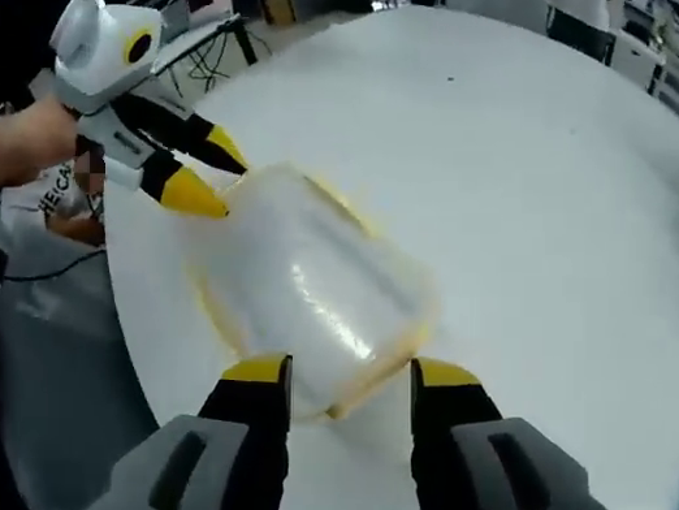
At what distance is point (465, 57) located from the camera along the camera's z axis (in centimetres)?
39.7

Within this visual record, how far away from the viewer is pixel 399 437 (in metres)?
0.160

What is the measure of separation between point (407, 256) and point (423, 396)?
154 millimetres

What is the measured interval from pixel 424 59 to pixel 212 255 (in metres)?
0.495

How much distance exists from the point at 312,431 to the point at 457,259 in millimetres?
177

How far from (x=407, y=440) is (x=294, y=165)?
298 mm

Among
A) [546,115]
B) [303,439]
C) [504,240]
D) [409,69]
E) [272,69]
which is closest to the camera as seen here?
[303,439]

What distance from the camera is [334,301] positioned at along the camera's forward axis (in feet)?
0.712

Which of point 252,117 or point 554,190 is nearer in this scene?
point 554,190

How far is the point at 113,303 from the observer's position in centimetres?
28.3

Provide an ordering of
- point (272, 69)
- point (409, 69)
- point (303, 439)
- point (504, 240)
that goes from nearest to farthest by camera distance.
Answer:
point (303, 439) → point (504, 240) → point (409, 69) → point (272, 69)

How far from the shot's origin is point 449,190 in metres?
0.250

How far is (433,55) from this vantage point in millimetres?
416

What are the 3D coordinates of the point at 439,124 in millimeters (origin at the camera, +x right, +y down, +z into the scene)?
(125, -163, 302)

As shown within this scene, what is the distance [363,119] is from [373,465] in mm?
375

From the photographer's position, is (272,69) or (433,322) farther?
(272,69)

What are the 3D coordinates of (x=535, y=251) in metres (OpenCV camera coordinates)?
(0.174, 0.000, 0.201)

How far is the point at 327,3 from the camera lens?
10.482 ft

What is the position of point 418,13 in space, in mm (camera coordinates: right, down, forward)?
(261, -799, 627)

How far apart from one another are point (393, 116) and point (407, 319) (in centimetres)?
26.2

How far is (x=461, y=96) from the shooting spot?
0.326 meters

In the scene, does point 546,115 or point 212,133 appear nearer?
point 212,133

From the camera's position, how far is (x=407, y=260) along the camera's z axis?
22.4 centimetres
